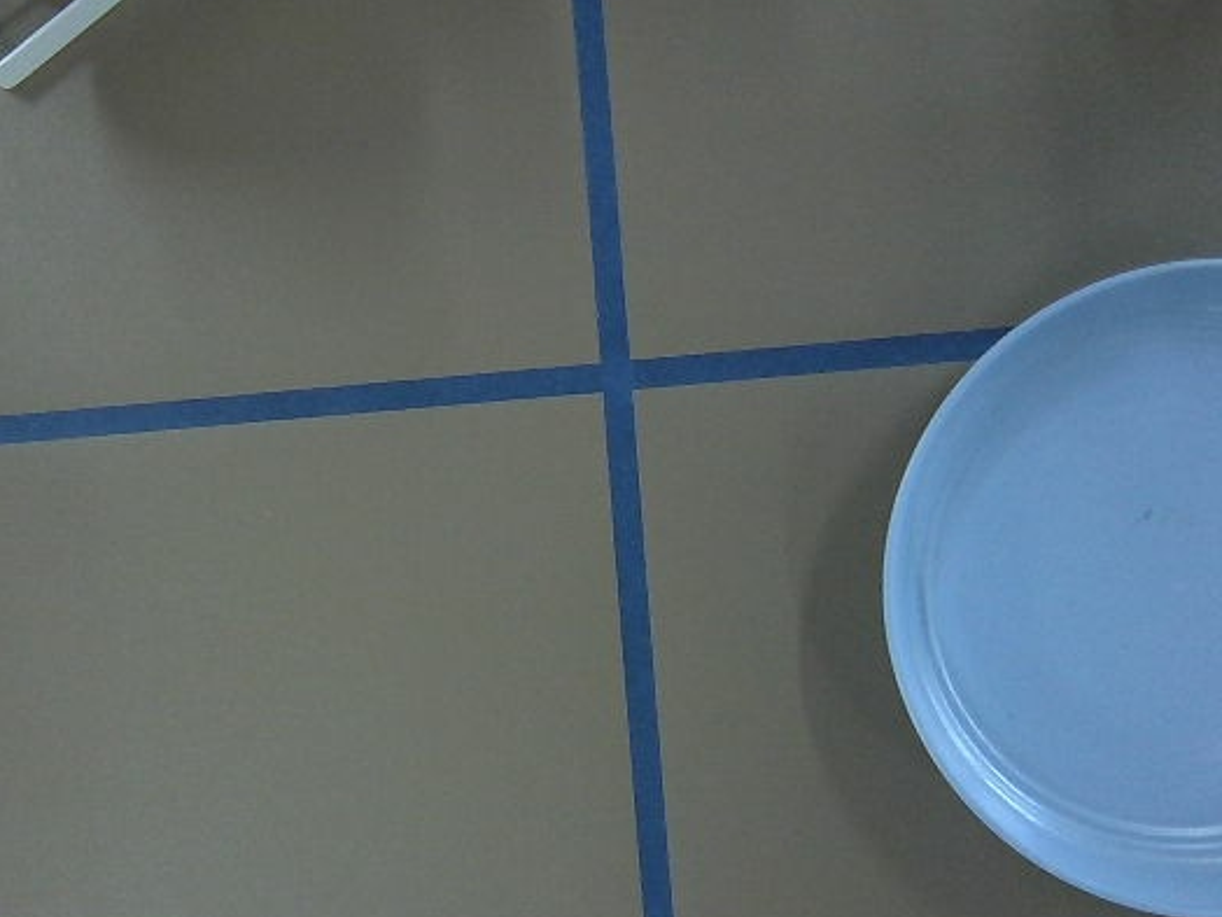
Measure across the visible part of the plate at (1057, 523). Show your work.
Real size ≈ 17.5 cm
Edges: (1055, 304), (1055, 873)
Apparent size = 873 − 304 = 569 px
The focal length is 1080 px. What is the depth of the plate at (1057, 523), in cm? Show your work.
Distance = focal length × real size / apparent size = 1080 × 17.5 / 569 = 33.2 cm
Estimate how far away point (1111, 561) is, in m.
0.347
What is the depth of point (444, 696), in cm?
35.9
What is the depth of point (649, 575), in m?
0.357
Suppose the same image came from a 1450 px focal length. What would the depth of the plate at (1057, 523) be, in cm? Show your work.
Distance = focal length × real size / apparent size = 1450 × 17.5 / 569 = 44.6 cm
